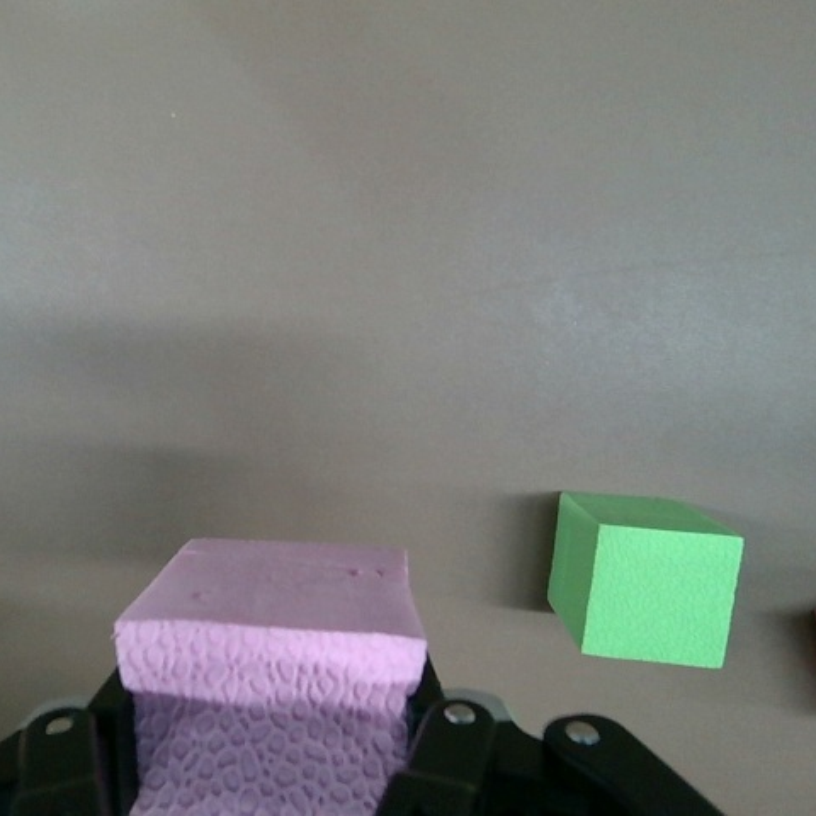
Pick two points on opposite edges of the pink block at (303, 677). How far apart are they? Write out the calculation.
Actual span: about 5.7 cm
Opposite edges: (121, 676), (418, 678)
Span in the image = sqrt((418 - 121)^2 + (678 - 676)^2) = 297 px
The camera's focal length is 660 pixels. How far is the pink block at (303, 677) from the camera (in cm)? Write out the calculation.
Distance = focal length * actual span / span in the image = 660 * 5.7 / 297 = 12.7 cm
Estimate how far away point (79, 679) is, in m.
0.380
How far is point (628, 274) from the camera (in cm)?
32.5
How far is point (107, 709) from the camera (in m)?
0.118
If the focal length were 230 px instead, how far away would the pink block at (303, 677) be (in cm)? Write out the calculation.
Distance = focal length * actual span / span in the image = 230 * 5.7 / 297 = 4.4 cm
